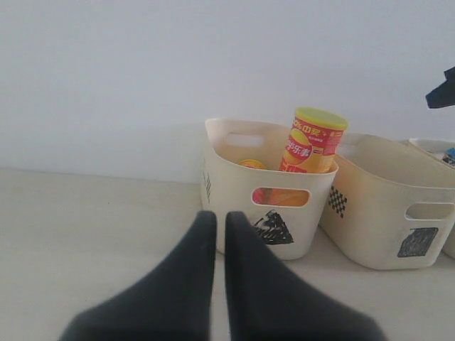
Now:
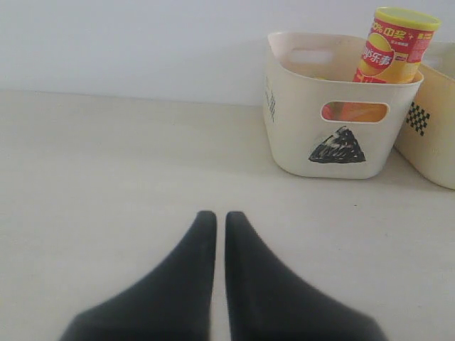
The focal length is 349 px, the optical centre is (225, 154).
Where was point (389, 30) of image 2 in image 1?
[307, 127]
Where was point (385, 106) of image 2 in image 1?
[307, 193]
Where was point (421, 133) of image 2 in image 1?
[341, 215]
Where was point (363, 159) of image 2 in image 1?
[291, 240]
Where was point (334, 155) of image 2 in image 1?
[265, 236]
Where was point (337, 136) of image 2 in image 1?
[267, 218]
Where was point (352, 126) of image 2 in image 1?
[280, 210]
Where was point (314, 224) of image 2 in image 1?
hidden
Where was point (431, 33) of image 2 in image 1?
[341, 131]
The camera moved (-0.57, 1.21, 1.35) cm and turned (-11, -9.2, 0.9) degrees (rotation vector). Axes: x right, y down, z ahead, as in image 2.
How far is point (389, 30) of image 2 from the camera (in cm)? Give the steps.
In image 1: (307, 127)
Lens distortion: small
Corrected for the turn = (307, 127) rotated by (11, 9.2, -0.9) degrees = (372, 52)
Parallax in y = 52 - 30 = 22 px
Pixels from centre = 52 - 154 = -102 px
Depth = (focal length × move down - pixels from centre × move ahead) / parallax = (349 × 1.21 - (-102) × 1.35) / 22 = (422.29 - (-137.7)) / 22 = 559.99 / 22 = 25.5 cm
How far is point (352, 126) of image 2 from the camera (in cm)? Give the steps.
In image 1: (280, 210)
Lens distortion: small
Corrected for the turn = (280, 210) rotated by (11, 9.2, -0.9) degrees = (339, 142)
Parallax in y = 142 - 126 = 16 px
Pixels from centre = 142 - 154 = -12 px
Depth = (focal length × move down - pixels from centre × move ahead) / parallax = (349 × 1.21 - (-12) × 1.35) / 16 = (422.29 - (-16.2)) / 16 = 438.49 / 16 = 27.4 cm
